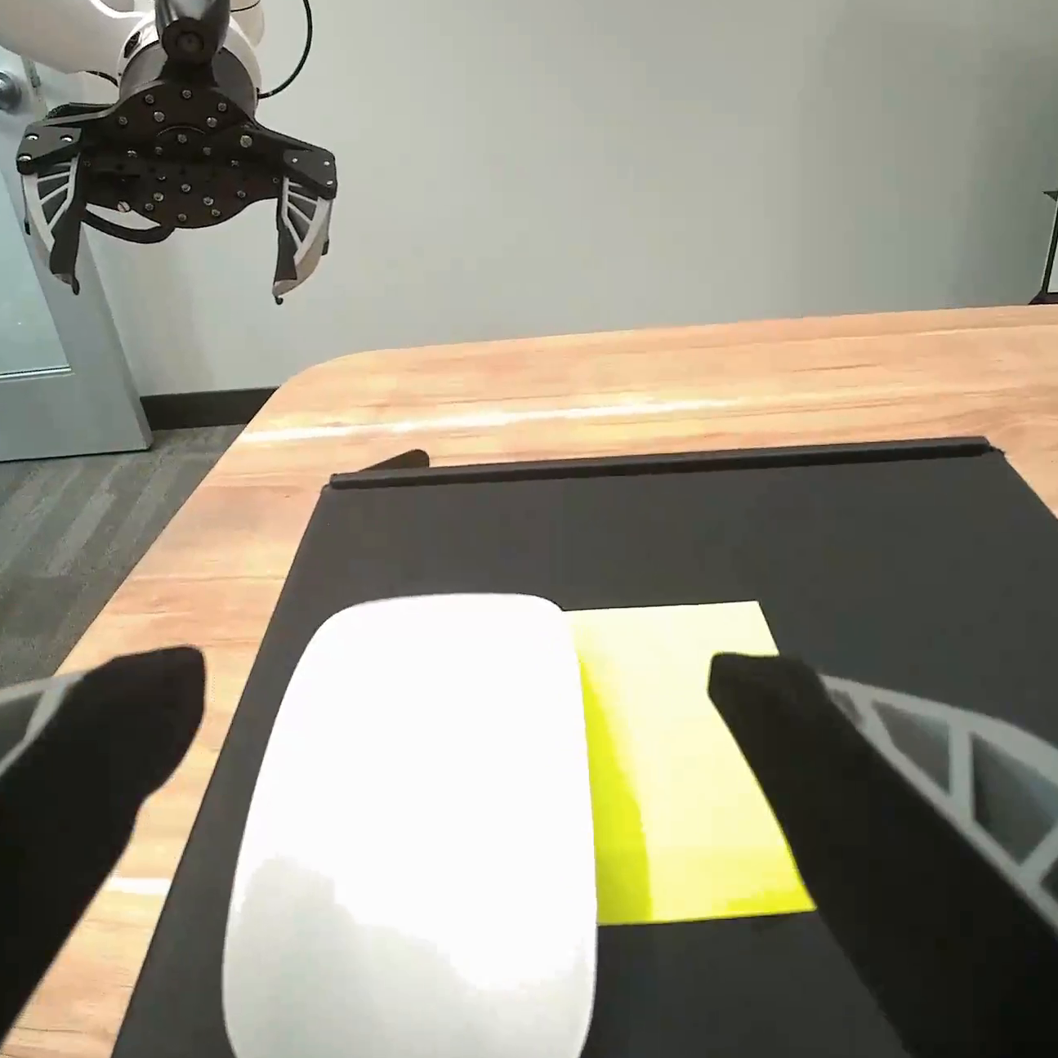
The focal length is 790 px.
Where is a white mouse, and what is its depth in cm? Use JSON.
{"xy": [408, 936], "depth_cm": 11.4}
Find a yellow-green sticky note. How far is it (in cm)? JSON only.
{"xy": [692, 846], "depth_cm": 13.4}
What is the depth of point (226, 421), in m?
2.291
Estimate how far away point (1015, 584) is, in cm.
17.9
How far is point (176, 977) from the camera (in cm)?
12.1
